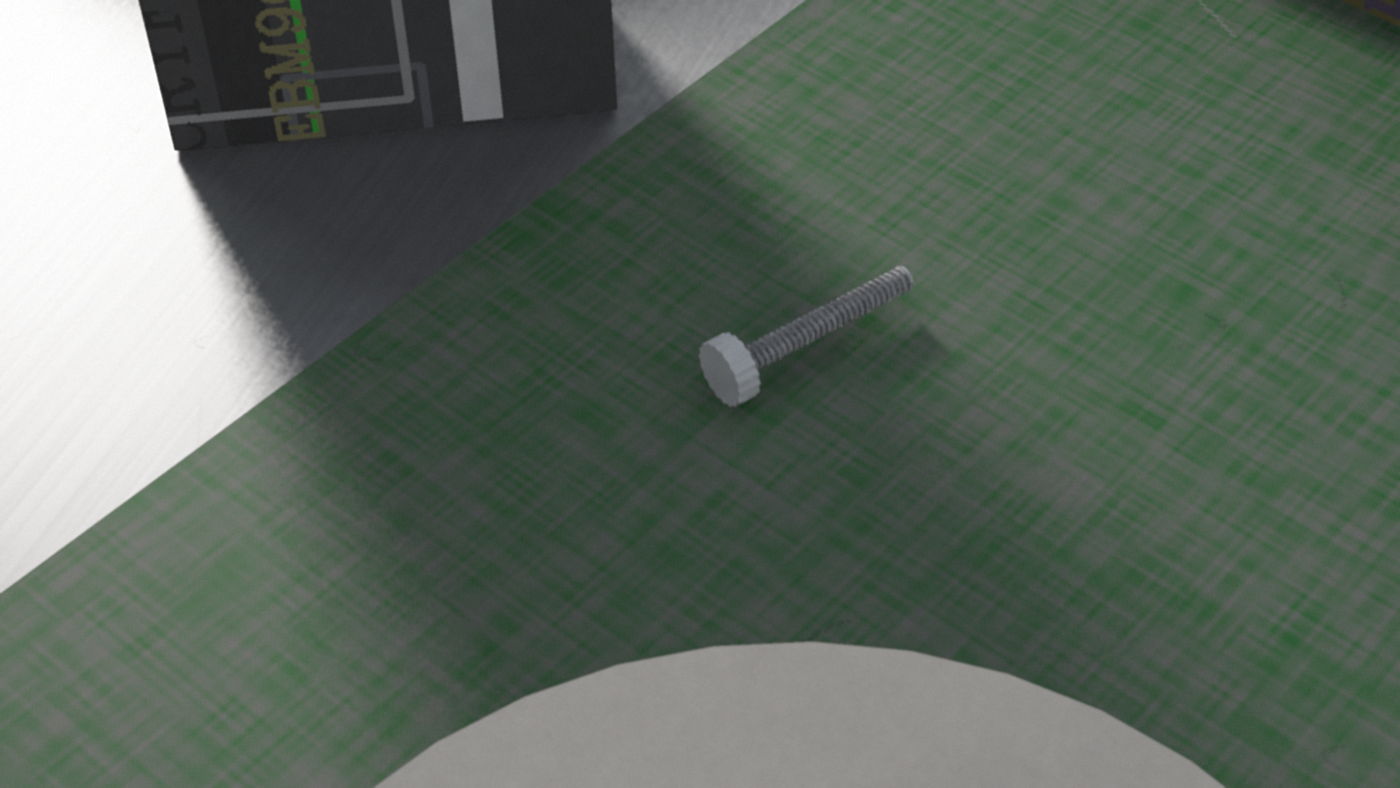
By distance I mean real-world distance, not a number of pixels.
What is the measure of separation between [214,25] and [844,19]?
0.332ft

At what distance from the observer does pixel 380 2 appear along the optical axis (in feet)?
1.112

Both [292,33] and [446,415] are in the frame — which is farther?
[292,33]

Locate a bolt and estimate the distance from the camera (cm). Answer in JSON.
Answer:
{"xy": [744, 363], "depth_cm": 31.0}

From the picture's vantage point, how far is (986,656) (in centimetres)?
28.6

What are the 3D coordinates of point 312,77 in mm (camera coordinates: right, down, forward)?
(-58, -47, 347)

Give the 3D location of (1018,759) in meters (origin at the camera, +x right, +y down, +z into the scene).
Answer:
(0.030, 0.034, 0.218)

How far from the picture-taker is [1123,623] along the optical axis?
11.39 inches

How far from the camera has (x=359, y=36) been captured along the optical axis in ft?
1.125

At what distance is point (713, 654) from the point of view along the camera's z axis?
0.227 metres

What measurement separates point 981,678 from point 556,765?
42 mm

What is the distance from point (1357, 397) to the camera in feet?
1.034

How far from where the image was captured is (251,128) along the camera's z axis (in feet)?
1.158

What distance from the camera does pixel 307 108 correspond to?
0.351 meters

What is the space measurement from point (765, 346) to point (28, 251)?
0.366 ft

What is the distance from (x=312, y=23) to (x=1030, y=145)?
10.9 cm

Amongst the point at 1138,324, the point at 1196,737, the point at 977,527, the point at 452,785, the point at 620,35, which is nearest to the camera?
the point at 452,785

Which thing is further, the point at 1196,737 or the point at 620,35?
the point at 620,35
